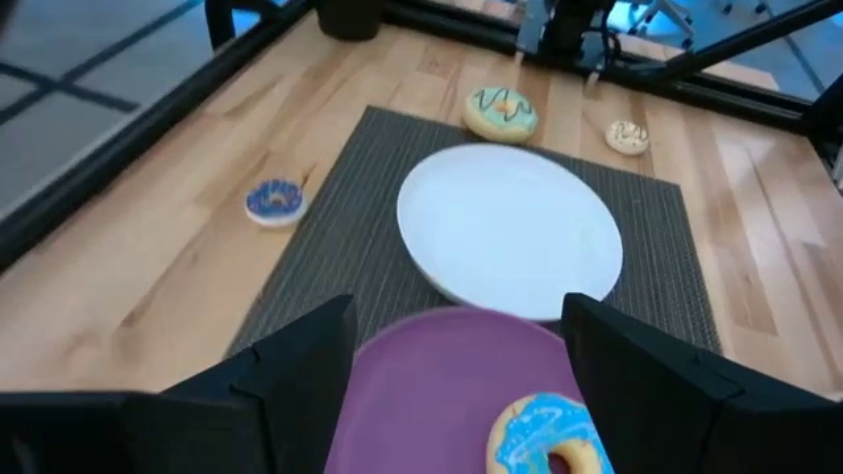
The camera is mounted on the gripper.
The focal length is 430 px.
Of the small cyan donut at column 498, row 113 and the white plate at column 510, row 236, the one closer to the gripper's fingertips is the white plate.
With the gripper as reference, the smaller blue donut at column 273, row 199 sits to the left.
From the viewpoint of this photo, the smaller blue donut at column 273, row 199 is 0.351 m away.
